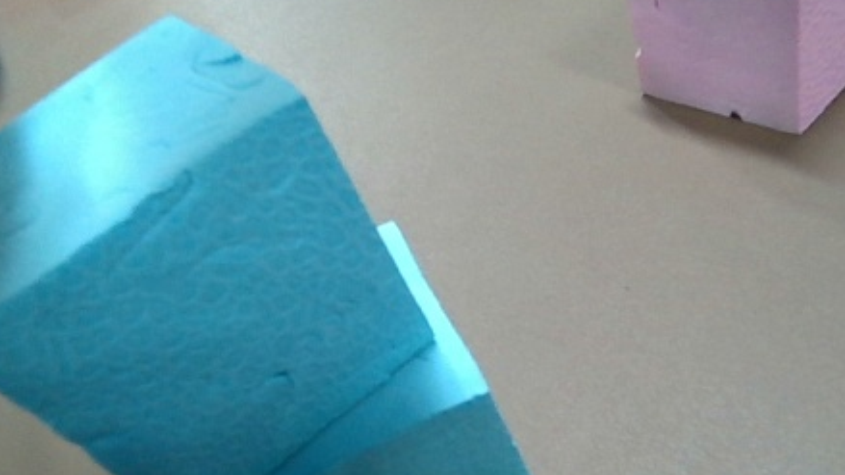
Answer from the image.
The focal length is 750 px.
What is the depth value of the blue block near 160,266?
It's 4.3 in away.
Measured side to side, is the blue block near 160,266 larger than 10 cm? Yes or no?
no
